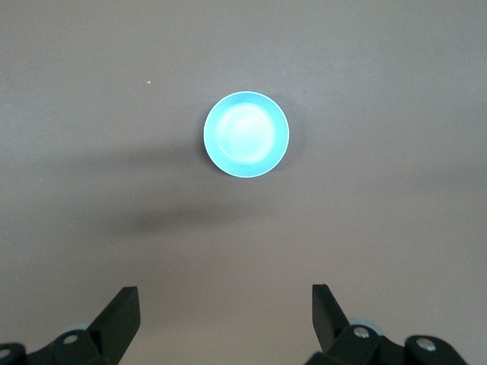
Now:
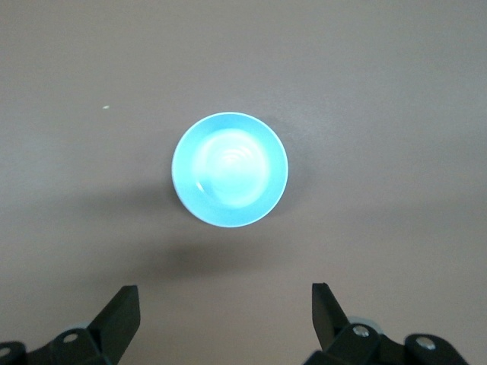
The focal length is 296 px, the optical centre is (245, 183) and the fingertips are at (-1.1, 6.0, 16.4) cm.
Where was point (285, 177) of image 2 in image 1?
[286, 142]
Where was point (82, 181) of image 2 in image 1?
[131, 139]
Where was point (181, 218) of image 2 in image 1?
[203, 169]
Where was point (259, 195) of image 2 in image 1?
[265, 155]
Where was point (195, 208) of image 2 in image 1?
[218, 162]
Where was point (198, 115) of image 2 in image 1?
[220, 91]
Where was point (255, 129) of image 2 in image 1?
[264, 104]
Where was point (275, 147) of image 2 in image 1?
[279, 118]
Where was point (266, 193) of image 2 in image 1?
[271, 154]
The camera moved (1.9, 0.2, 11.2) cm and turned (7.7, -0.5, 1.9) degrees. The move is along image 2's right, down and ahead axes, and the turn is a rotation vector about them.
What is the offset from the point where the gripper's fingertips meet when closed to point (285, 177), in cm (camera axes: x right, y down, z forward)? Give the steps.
In image 1: (286, 142)
Lens distortion: small
Without the rotation = (286, 142) rotated by (-7.7, 0.5, -1.9) degrees = (288, 181)
Disparity in y = 181 - 177 = 4 px, too small to triangulate
Estimated depth: about 32.2 cm
Right of the camera = (x - centre x) * depth / focal length = (285 - 245) * 32.2 / 296 = 4.4 cm
Down from the camera = (y - centre y) * depth / focal length = (177 - 183) * 32.2 / 296 = -0.7 cm
From the fingertips = (right, down, depth) - fingertips = (4.4, -0.7, 32.2) - (-1.1, 6.0, 16.4) = (5.5, -6.7, 15.8) cm
Between the fingers? no
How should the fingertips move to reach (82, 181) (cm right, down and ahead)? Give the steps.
In image 1: (131, 139)
Lens distortion: small
Without the rotation = (131, 139) rotated by (-7.7, 0.5, -1.9) degrees = (134, 183)
Disparity in x = 134 - 82 = 52 px
Pixels from centre = 134 - 245 = -111 px
Depth = (focal length * move right - pixels from centre * move ahead) / disparity = (296 * 1.9 - (-111) * 11.2) / 52 = (562.4 - (-1243.2)) / 52 = 1805.6 / 52 = 34.7 cm
Right of the camera: about -19.3 cm
Down from the camera: about -0.3 cm
From the fingertips = (right, down, depth) - fingertips = (-19.3, -0.3, 34.7) - (-1.1, 6.0, 16.4) = (-18.2, -6.3, 18.3) cm
Between the fingers? no
